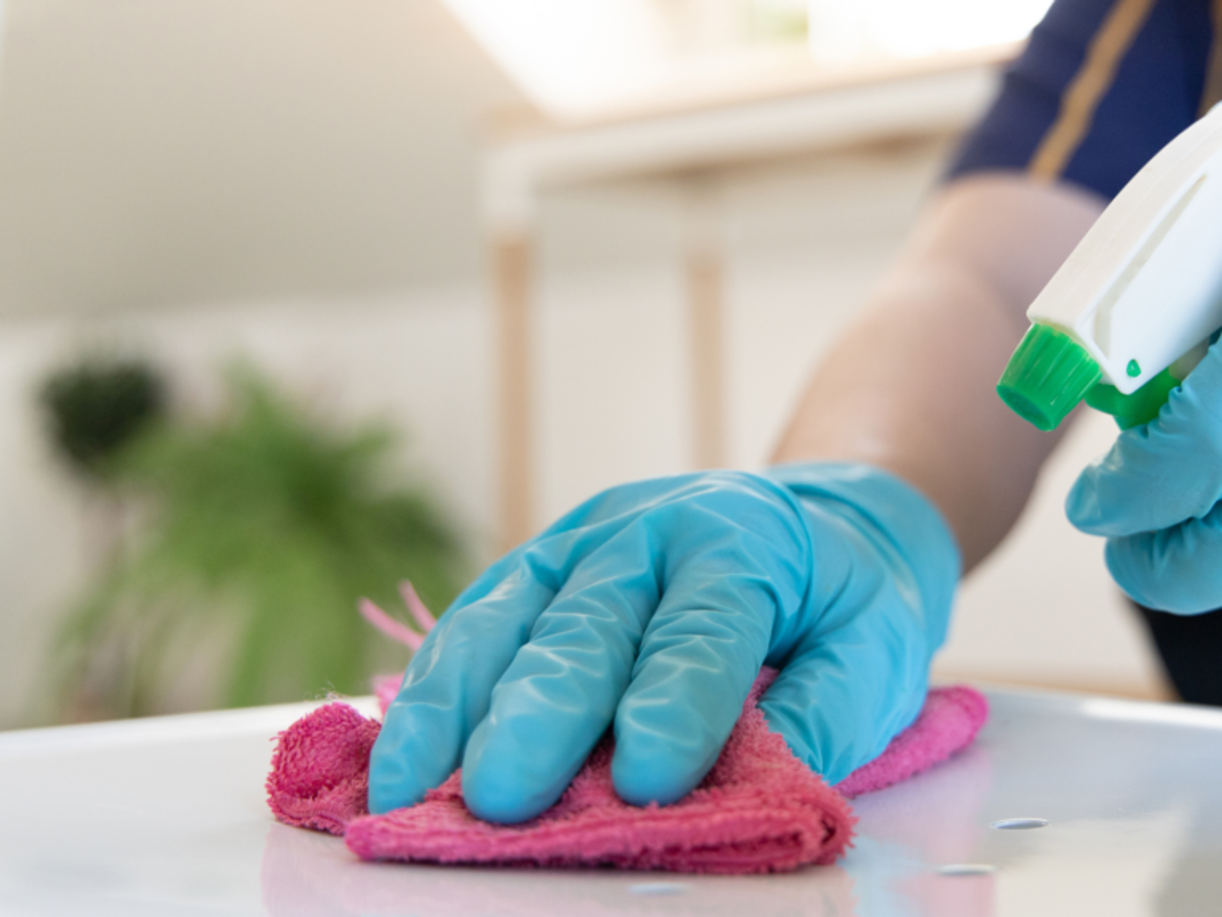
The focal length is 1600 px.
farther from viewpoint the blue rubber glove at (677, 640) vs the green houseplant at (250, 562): green houseplant
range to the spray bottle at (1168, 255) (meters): 0.42
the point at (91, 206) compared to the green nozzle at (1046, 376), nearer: green nozzle at (1046, 376)
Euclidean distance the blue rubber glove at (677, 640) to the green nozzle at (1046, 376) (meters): 0.12
